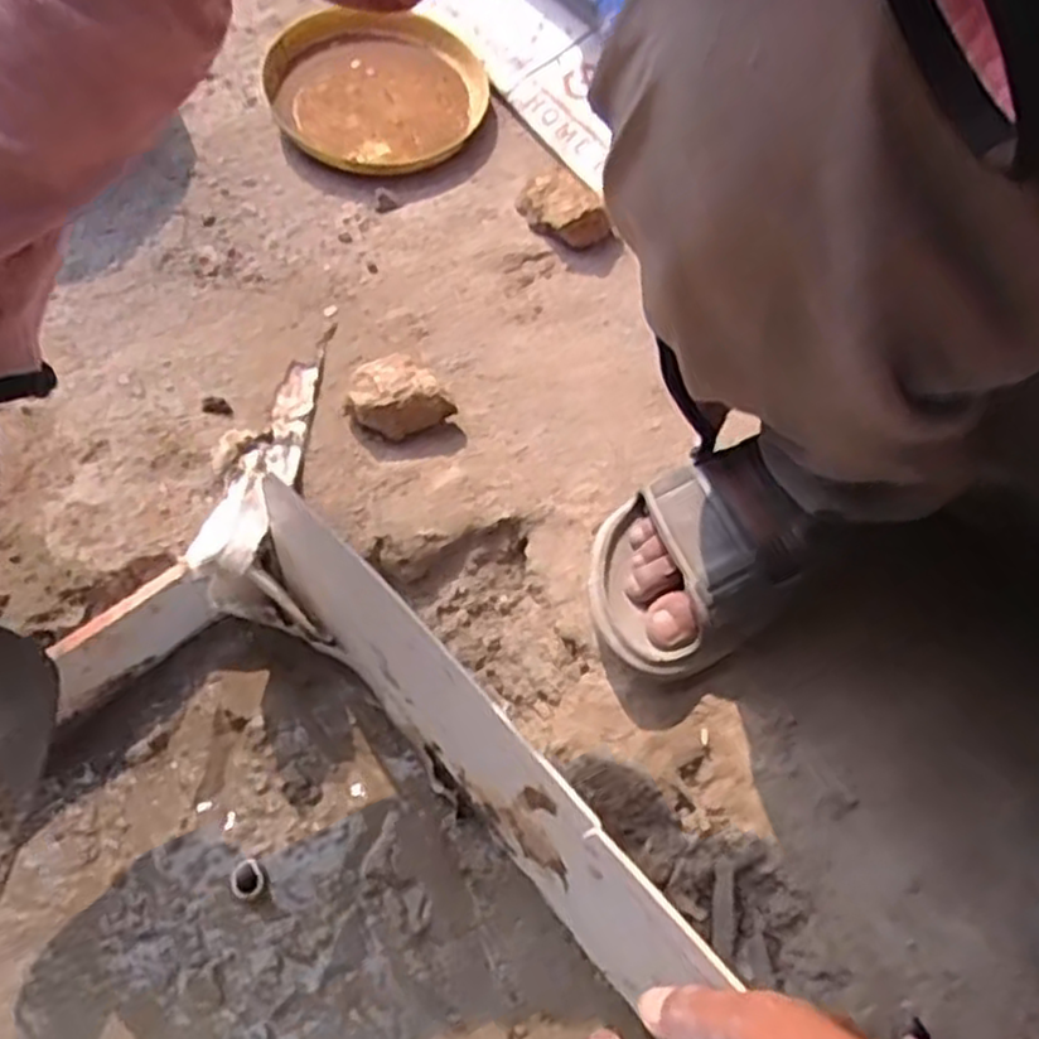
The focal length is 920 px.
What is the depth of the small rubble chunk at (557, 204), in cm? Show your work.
Edge pixels: (526, 181), (602, 242)
Physical span ≈ 7.5 cm
Span in pixels = √((602 − 526)² + (242 − 181)²) = 97 px
Distance = focal length × physical span ÷ span in pixels = 920 × 7.5 ÷ 97 = 71.1 cm
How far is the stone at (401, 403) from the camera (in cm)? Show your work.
Edge pixels: (368, 362), (420, 433)
Physical span ≈ 5.9 cm
Span in pixels = √((420 − 368)² + (433 − 362)²) = 88 px
Distance = focal length × physical span ÷ span in pixels = 920 × 5.9 ÷ 88 = 61.7 cm
